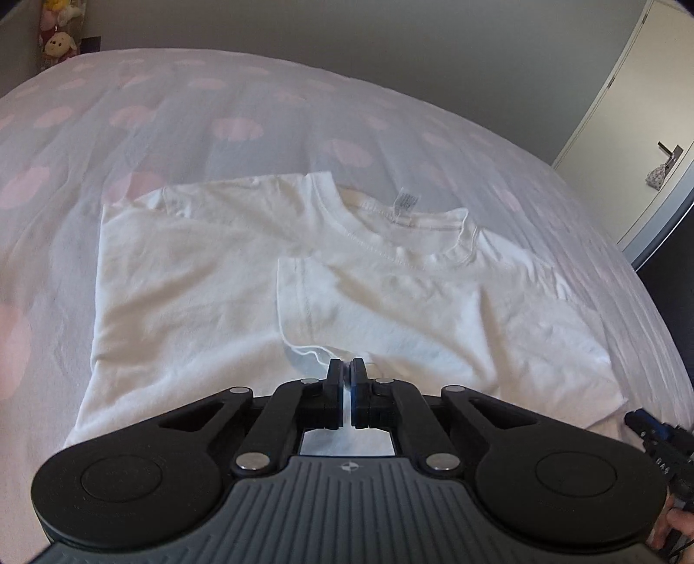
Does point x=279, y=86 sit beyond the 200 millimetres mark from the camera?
yes

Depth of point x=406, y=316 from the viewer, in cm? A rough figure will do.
approximately 24 centimetres

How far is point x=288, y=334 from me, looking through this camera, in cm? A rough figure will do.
approximately 19 centimetres

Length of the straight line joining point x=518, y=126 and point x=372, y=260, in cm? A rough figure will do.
approximately 198 centimetres

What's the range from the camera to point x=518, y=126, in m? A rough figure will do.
approximately 1.63 metres

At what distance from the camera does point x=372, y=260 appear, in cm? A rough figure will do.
approximately 27 centimetres

